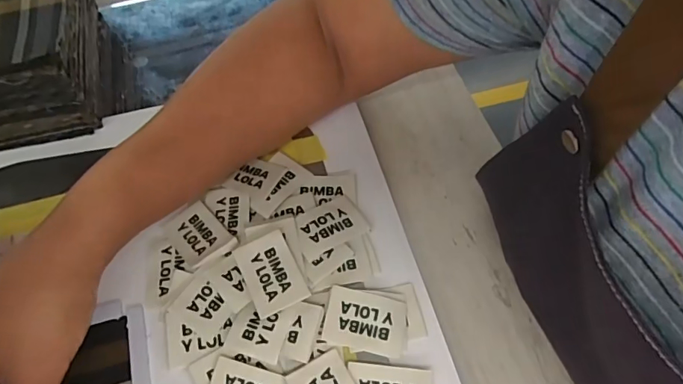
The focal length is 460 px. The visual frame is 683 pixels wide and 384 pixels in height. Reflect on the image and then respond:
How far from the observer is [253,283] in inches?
11.26

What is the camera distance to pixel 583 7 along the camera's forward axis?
0.692 ft

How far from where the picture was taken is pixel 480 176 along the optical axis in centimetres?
29.9

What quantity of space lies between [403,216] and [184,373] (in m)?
0.180

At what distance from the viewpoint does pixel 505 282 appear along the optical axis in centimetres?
32.0

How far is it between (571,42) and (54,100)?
0.331m

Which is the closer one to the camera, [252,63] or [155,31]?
[252,63]

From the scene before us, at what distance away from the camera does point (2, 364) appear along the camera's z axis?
21.1 cm

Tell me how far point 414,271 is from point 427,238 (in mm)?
34

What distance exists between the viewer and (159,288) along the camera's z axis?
0.970 feet

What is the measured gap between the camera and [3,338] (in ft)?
0.685

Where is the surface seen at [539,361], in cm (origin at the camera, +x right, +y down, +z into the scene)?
(12.4, 10.8, 29.7)

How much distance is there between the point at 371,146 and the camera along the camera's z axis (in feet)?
1.190

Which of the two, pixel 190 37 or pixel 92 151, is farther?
pixel 190 37

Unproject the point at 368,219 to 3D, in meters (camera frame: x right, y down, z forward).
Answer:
(0.018, 0.019, 0.318)

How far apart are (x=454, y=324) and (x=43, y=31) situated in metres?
0.333

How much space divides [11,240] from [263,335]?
0.202m

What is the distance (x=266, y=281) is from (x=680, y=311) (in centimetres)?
20.9

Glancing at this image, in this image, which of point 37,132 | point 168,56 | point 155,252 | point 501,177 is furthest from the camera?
point 168,56

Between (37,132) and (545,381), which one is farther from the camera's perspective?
(37,132)

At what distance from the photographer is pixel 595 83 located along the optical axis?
21.5cm

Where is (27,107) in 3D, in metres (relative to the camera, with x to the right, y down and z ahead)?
(-0.228, -0.061, 0.320)

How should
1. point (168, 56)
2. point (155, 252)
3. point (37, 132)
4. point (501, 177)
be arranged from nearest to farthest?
point (501, 177)
point (155, 252)
point (37, 132)
point (168, 56)
